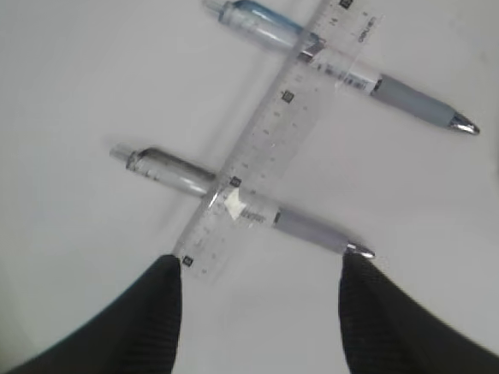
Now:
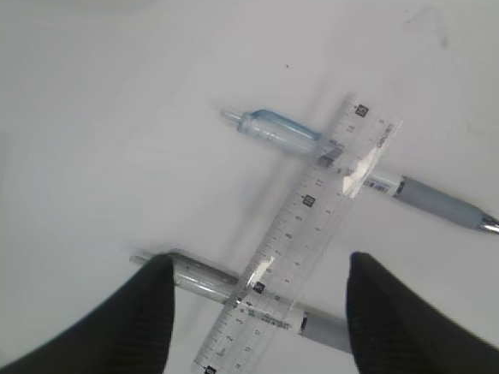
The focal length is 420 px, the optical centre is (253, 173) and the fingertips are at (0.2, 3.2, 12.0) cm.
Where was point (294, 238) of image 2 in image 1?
[271, 134]
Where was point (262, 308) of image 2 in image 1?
[238, 202]
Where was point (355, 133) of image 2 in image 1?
[337, 27]
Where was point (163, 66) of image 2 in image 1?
out of view
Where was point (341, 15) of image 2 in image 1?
out of view
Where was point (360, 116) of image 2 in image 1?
[344, 8]
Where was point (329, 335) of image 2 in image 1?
[301, 228]
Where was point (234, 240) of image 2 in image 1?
[212, 136]
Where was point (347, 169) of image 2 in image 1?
[327, 65]
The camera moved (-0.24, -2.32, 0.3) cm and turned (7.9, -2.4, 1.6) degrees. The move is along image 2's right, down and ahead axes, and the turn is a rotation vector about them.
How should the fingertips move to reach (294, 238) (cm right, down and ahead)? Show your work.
Same point in image 1: (271, 134)
Lens distortion: small
Without the rotation = (271, 134) rotated by (-7.9, 2.4, -1.6) degrees = (288, 191)
Shift in y = 191 - 238 = -47 px
Pixels from centre = 191 - 173 = 18 px
Depth = (focal length * move down - pixels from centre * move ahead) / shift = (420 * (-2.32) - 18 * 0.3) / (-47) = (-974.4 - 5.4) / (-47) = -979.8 / (-47) = 20.8 cm
Right of the camera = (x - centre x) * depth / focal length = (294 - 253) * 20.8 / 420 = 2.0 cm
Down from the camera = (y - centre y) * depth / focal length = (238 - 173) * 20.8 / 420 = 3.2 cm
From the fingertips = (right, down, depth) - fingertips = (2.0, 3.2, 20.8) - (0.2, 3.2, 12.0) = (1.8, 0.0, 8.8) cm
Would closing now pinch that exact spot? no
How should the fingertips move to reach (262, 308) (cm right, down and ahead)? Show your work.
Same point in image 1: (238, 202)
Lens distortion: small
Without the rotation = (238, 202) rotated by (-7.9, 2.4, -1.6) degrees = (257, 261)
Shift in y = 261 - 308 = -47 px
Pixels from centre = 261 - 173 = 88 px
Depth = (focal length * move down - pixels from centre * move ahead) / shift = (420 * (-2.32) - 88 * 0.3) / (-47) = (-974.4 - 26.4) / (-47) = -1000.8 / (-47) = 21.3 cm
Right of the camera = (x - centre x) * depth / focal length = (262 - 253) * 21.3 / 420 = 0.5 cm
Down from the camera = (y - centre y) * depth / focal length = (308 - 173) * 21.3 / 420 = 6.8 cm
From the fingertips = (right, down, depth) - fingertips = (0.5, 6.8, 21.3) - (0.2, 3.2, 12.0) = (0.3, 3.6, 9.3) cm
Would closing now pinch that exact spot? no
